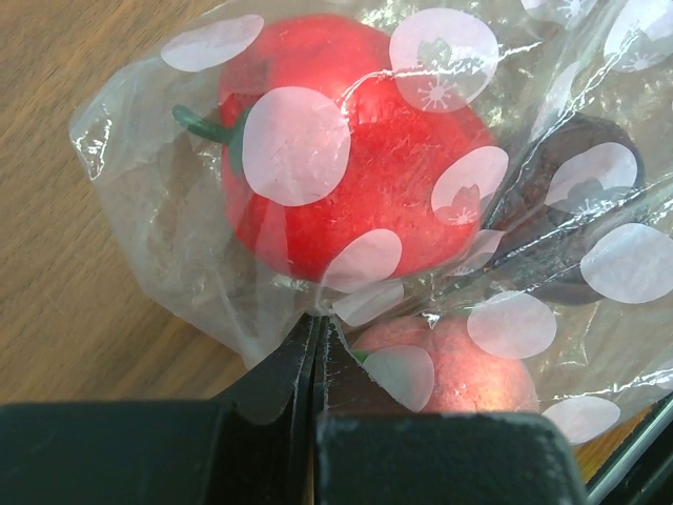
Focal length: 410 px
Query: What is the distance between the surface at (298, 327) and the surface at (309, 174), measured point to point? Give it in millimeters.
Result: approx. 49 millimeters
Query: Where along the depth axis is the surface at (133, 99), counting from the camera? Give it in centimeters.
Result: approx. 13.2 centimeters
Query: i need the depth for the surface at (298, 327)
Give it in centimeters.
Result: approx. 12.6 centimeters
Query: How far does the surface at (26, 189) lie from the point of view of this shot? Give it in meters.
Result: approx. 0.141 meters
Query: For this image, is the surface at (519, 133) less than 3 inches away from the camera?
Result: no
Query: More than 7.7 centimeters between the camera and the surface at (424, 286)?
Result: yes
